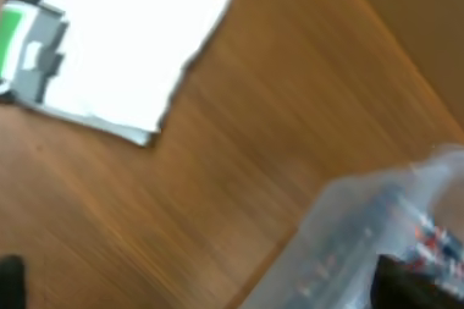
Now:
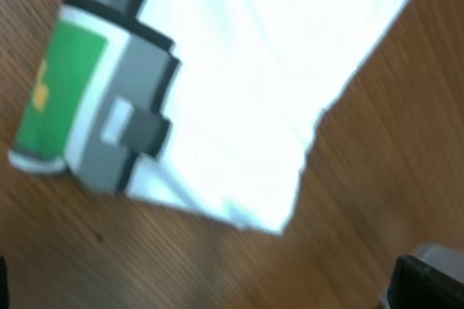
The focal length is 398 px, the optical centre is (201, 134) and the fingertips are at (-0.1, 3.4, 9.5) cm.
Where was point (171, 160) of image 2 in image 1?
[64, 76]
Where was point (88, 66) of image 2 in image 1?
[13, 27]
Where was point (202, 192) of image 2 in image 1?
[92, 100]
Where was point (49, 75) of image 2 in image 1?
out of view
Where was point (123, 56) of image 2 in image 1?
[34, 20]
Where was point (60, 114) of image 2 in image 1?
[0, 55]
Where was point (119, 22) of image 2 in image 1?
[31, 2]
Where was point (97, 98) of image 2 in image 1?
[19, 44]
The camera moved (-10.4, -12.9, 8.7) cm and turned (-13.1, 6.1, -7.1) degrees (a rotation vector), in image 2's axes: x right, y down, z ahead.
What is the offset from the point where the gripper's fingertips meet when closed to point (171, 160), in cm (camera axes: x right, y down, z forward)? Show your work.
In image 1: (64, 76)
Lens distortion: small
Corrected for the turn = (64, 76) rotated by (13.1, -6.1, 7.1) degrees = (18, -49)
Disparity in y = -49 - 160 = -209 px
Pixels from centre = -49 - 134 = -183 px
Depth = (focal length × move down - pixels from centre × move ahead) / disparity = (398 × (-12.9) - (-183) × 8.7) / (-209) = (-5134.2 - (-1592.1)) / (-209) = -3542.1 / (-209) = 16.9 cm
Right of the camera = (x - centre x) × depth / focal length = (171 - 201) × 16.9 / 398 = -1.3 cm
Down from the camera = (y - centre y) × depth / focal length = (160 - 134) × 16.9 / 398 = 1.1 cm
Offset = (right, down, depth) - fingertips = (-1.3, 1.1, 16.9) - (-0.1, 3.4, 9.5) = (-1.2, -2.3, 7.4) cm
Between the fingers? no
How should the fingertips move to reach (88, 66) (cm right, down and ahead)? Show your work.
In image 1: (13, 27)
Lens distortion: small
Corrected for the turn = (13, 27) rotated by (13.1, -6.1, 7.1) degrees = (-42, -120)
Disparity in y = -120 - 66 = -186 px
Pixels from centre = -120 - 134 = -254 px
Depth = (focal length × move down - pixels from centre × move ahead) / disparity = (398 × (-12.9) - (-254) × 8.7) / (-186) = (-5134.2 - (-2209.8)) / (-186) = -2924.4 / (-186) = 15.7 cm
Right of the camera = (x - centre x) × depth / focal length = (88 - 201) × 15.7 / 398 = -4.5 cm
Down from the camera = (y - centre y) × depth / focal length = (66 - 134) × 15.7 / 398 = -2.7 cm
Offset = (right, down, depth) - fingertips = (-4.5, -2.7, 15.7) - (-0.1, 3.4, 9.5) = (-4.4, -6.1, 6.2) cm
Between the fingers? no
